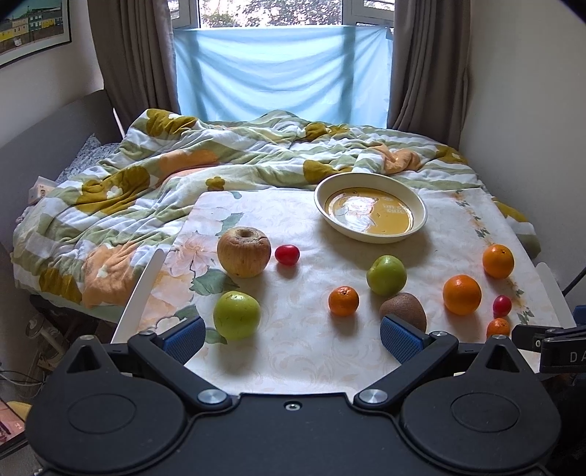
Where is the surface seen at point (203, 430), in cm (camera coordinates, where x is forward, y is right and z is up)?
(4.9, -2.0, -3.9)

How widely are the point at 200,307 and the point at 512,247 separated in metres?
0.538

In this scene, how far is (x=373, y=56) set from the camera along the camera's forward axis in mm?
1205

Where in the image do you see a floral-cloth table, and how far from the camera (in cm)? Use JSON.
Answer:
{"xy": [293, 351], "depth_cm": 28.8}

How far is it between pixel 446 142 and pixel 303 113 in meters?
0.878

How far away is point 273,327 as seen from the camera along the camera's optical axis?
31.0 cm

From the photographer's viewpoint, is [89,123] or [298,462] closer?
[298,462]

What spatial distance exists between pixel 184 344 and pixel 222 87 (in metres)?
1.666

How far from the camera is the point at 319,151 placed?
1.067 metres

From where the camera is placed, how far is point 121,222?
757mm

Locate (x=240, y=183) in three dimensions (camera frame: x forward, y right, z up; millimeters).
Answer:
(841, -166, 230)

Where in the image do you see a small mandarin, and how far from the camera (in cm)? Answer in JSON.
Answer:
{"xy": [343, 300], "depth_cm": 30.4}

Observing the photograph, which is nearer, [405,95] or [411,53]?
[411,53]

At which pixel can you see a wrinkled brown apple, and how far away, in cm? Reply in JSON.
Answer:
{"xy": [244, 256], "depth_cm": 32.4}

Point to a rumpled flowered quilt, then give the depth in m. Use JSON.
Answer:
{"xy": [147, 190], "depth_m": 0.894}

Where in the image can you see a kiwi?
(403, 311)

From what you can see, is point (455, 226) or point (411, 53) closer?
point (455, 226)

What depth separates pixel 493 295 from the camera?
0.327m

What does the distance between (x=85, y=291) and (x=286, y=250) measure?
0.633m

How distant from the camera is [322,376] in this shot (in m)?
0.265

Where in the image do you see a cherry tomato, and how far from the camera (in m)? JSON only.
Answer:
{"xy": [286, 254], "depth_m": 0.368}

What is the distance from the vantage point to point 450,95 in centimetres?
113.8

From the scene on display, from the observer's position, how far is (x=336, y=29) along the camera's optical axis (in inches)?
43.40
